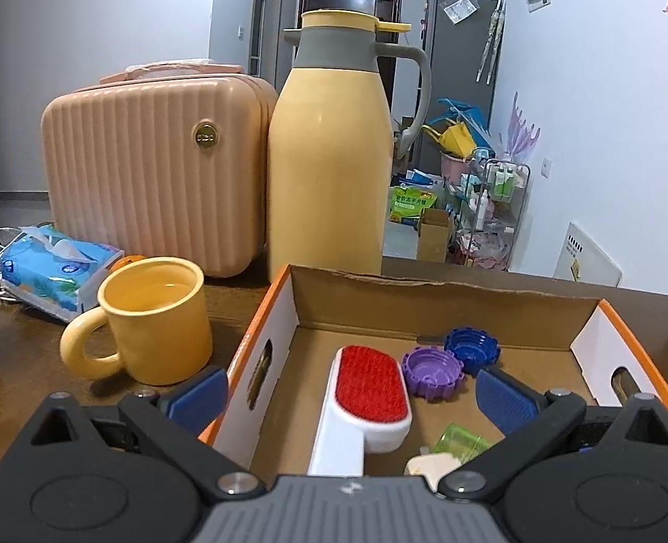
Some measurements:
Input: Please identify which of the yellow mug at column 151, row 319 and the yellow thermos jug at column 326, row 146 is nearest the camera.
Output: the yellow mug
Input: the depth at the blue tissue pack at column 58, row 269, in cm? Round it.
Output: 33 centimetres
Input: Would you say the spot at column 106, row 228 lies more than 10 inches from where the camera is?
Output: yes
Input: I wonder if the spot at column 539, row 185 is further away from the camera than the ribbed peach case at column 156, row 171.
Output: yes
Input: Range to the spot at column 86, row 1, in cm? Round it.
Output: 202 centimetres
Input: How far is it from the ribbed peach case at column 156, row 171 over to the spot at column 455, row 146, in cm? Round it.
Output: 231 centimetres
